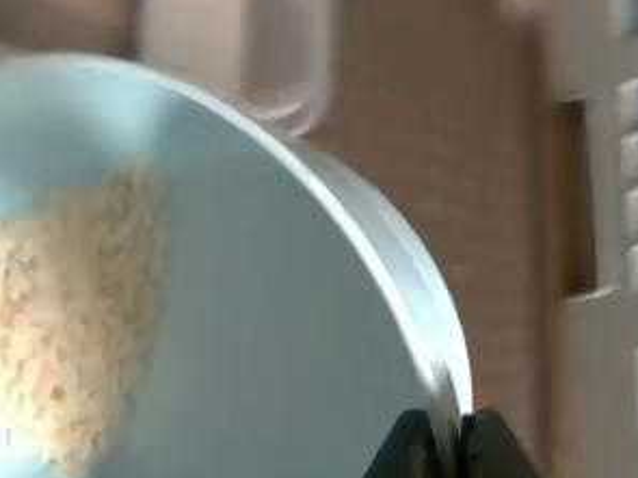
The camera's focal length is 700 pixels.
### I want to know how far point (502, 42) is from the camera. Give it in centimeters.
around 46.6 centimeters

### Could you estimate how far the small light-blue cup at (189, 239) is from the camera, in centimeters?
around 13.8 centimeters

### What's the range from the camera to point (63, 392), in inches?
around 6.0 inches

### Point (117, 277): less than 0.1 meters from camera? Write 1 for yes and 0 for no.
0

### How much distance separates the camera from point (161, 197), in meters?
around 0.137 meters

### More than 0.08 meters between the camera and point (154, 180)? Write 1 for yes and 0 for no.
1

